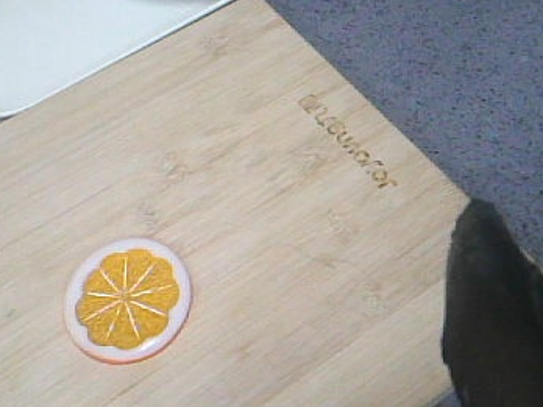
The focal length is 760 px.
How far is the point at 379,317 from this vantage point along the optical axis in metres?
0.336

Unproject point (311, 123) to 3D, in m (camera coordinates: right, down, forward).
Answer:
(0.020, -0.041, 0.391)

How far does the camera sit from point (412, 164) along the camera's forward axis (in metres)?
0.375

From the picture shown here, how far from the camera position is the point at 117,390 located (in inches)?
12.73

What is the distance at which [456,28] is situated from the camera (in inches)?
17.32

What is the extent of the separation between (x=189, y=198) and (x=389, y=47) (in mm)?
153

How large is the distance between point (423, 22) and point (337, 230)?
157 mm

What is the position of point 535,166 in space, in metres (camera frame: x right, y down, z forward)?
(0.131, -0.019, 0.389)

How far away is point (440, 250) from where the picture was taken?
1.148 ft

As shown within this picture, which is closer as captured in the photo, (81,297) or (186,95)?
(81,297)

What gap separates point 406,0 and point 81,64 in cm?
19.7

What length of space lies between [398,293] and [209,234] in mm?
89

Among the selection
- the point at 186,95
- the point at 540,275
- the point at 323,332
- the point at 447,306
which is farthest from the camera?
the point at 186,95

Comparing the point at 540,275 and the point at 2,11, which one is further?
the point at 2,11

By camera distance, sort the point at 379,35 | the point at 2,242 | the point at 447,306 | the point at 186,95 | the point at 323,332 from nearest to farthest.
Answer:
the point at 447,306
the point at 323,332
the point at 2,242
the point at 186,95
the point at 379,35

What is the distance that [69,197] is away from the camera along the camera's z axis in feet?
1.225

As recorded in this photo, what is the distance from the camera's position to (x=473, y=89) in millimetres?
416

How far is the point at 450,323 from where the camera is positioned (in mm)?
117

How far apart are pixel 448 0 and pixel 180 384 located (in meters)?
0.273

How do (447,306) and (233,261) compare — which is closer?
(447,306)

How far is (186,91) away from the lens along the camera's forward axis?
1.330 feet

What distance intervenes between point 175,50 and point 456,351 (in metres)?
0.334

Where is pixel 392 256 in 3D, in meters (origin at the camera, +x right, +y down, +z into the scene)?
(0.054, 0.023, 0.350)
